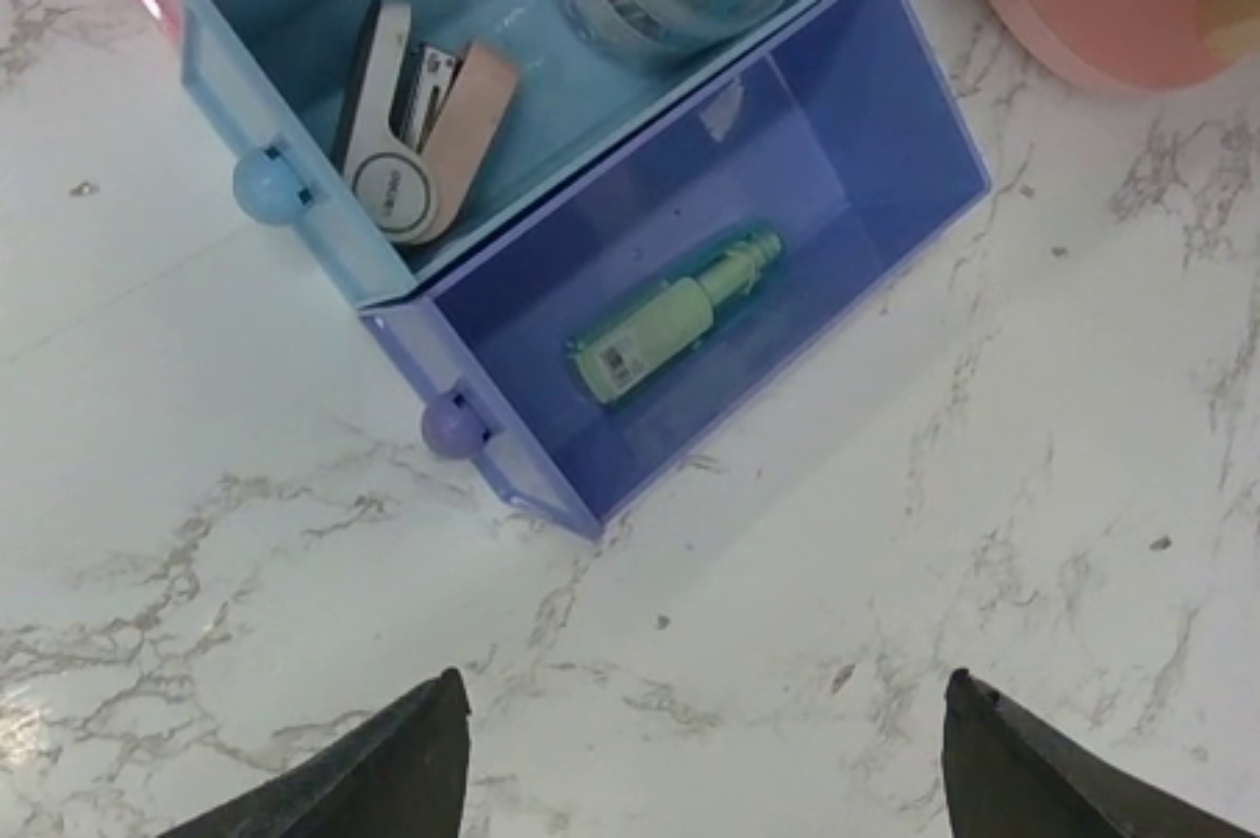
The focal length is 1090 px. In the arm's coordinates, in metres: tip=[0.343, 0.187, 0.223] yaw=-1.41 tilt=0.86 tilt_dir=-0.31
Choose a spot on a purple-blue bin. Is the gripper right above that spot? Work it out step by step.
Purple-blue bin: at (806, 195)
Where the gripper would land: (389, 552)
Offset right in the image: about 0.144 m
Offset up in the image: about 0.117 m
Image right, in the arm's axes = (cos(yaw), sin(yaw)) = (cos(-1.41), sin(-1.41)) = (0.160, -0.987)
Image up, in the arm's axes = (-sin(yaw), cos(yaw)) = (0.987, 0.160)
Move = offset right * image right + offset up * image up = 0.144 * (0.160, -0.987) + 0.117 * (0.987, 0.160) = (0.139, -0.123) m
Target = tip + move = (0.343, 0.187) + (0.139, -0.123) = (0.482, 0.064) m
Distance to move = sqrt(0.139^2 + (-0.123)^2) = 0.186 m
Lined up (within 0.02 m)? 0.186 >= 0.02, so no
